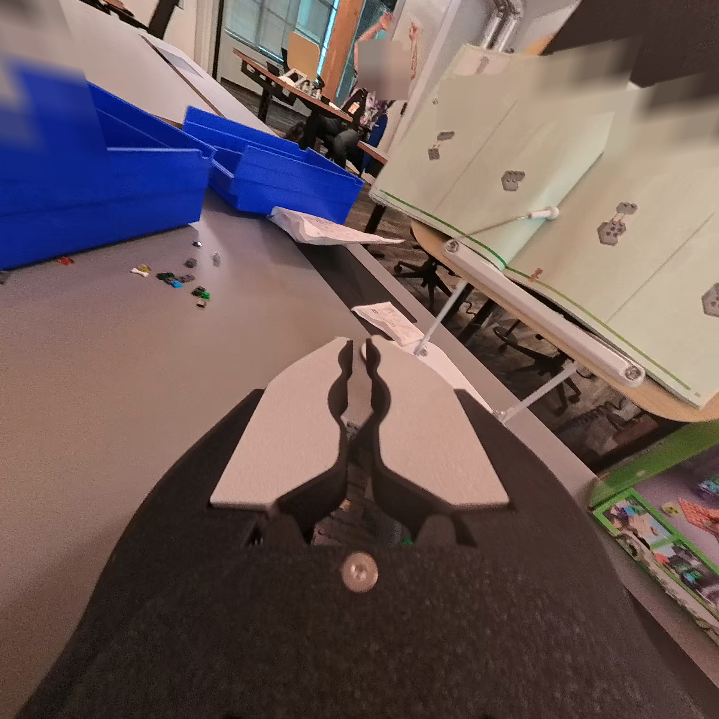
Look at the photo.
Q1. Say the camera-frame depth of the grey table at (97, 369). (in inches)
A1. 9.4 in

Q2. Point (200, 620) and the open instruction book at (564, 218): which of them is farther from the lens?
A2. The open instruction book at (564, 218)

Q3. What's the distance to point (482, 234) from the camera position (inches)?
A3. 11.4 in

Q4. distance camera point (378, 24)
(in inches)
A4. 159.9 in

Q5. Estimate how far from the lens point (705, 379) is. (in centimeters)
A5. 23.6 cm

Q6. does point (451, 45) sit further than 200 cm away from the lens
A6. Yes

